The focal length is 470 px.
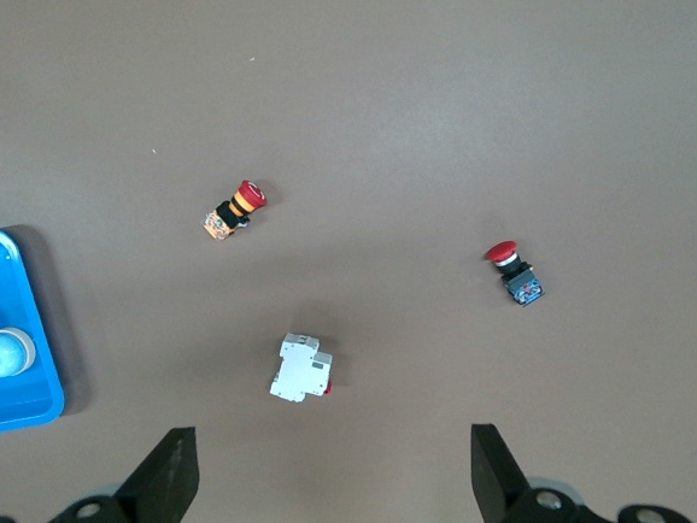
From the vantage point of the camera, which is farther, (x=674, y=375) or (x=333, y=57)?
(x=674, y=375)

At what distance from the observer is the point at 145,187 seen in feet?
1.96

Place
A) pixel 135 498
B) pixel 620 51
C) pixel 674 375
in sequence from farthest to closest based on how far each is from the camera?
pixel 674 375
pixel 620 51
pixel 135 498

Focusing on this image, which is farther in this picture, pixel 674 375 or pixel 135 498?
pixel 674 375

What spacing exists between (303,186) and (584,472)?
1.799 feet

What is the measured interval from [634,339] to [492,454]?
22.86 inches

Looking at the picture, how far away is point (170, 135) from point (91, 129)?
0.10 meters

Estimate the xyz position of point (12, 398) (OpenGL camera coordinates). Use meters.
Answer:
(-0.462, -0.189, -0.652)

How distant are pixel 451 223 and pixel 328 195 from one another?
0.16 m

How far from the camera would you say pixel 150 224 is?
1.989ft

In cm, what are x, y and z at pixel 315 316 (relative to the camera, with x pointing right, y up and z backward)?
(-4.3, -7.2, -61.5)

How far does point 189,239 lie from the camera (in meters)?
0.61

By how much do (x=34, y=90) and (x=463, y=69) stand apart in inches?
20.74

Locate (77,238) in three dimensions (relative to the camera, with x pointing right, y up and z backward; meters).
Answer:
(-0.351, 0.030, -0.614)

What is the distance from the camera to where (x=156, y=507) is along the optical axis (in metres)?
0.12

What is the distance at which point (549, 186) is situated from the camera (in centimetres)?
57.0

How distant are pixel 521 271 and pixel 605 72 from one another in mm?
258

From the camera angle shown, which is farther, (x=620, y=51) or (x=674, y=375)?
(x=674, y=375)

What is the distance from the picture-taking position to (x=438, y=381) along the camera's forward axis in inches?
24.43

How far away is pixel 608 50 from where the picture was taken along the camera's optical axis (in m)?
0.54

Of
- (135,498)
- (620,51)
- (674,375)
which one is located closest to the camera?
(135,498)

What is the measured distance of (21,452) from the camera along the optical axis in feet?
2.20

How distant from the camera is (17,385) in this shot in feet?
2.13
